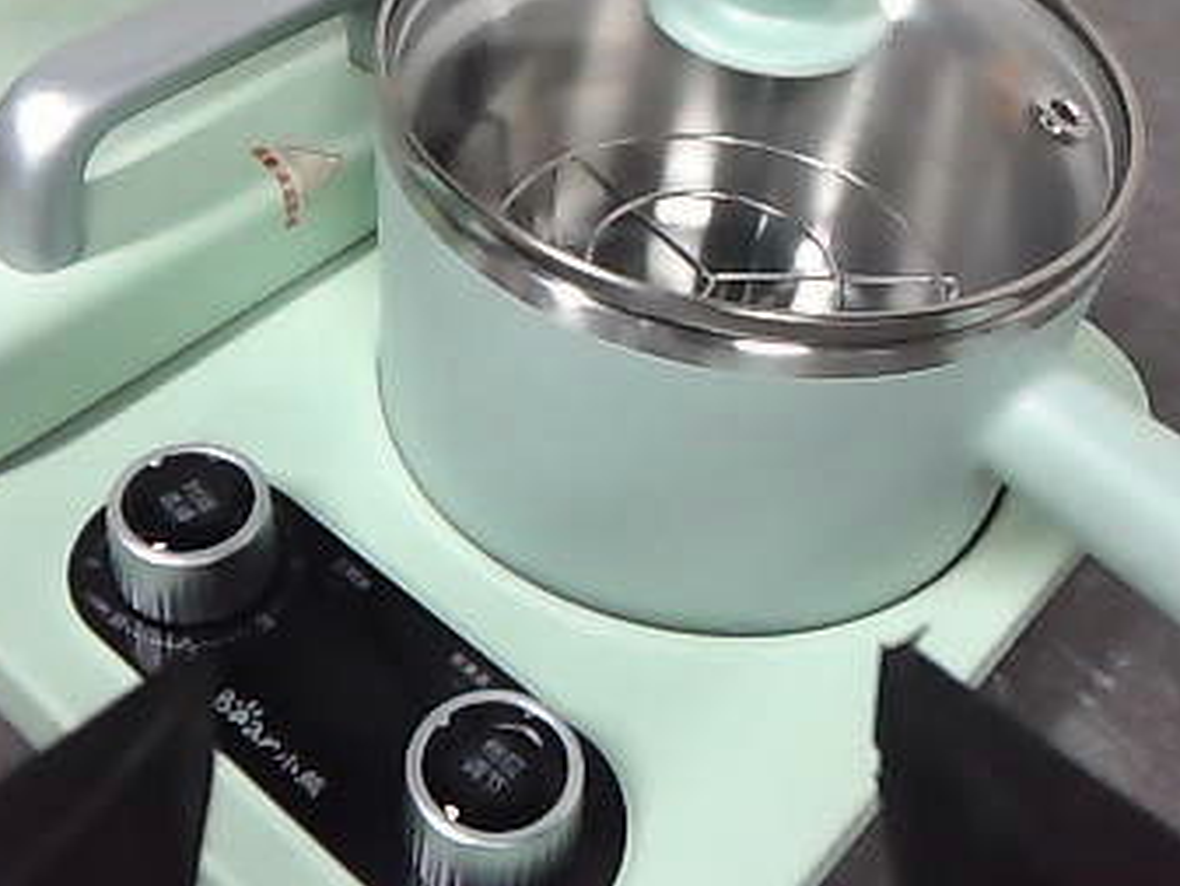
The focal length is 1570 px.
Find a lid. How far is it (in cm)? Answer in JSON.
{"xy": [751, 40], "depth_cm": 30.3}
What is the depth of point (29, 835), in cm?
9.2
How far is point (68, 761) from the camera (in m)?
0.10
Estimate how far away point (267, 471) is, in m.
0.36
